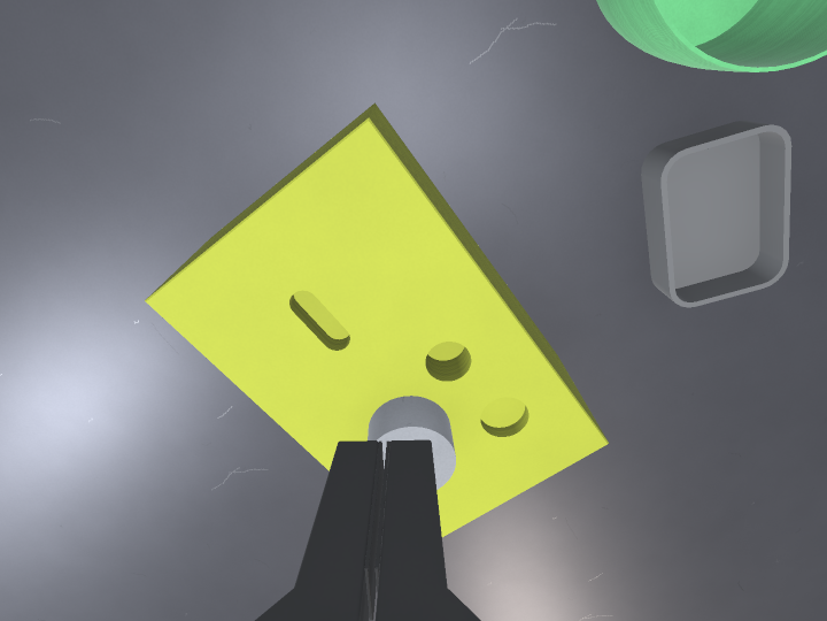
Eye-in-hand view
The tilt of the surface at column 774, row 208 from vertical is 0°.
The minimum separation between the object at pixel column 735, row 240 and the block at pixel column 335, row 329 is 5 cm.
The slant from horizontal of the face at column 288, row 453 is 0°.
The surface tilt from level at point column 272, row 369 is 0°.
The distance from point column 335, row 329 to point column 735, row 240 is 17 cm.
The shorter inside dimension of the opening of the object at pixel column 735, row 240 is 4 cm.
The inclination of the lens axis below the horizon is 65°.
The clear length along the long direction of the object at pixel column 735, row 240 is 6 cm.
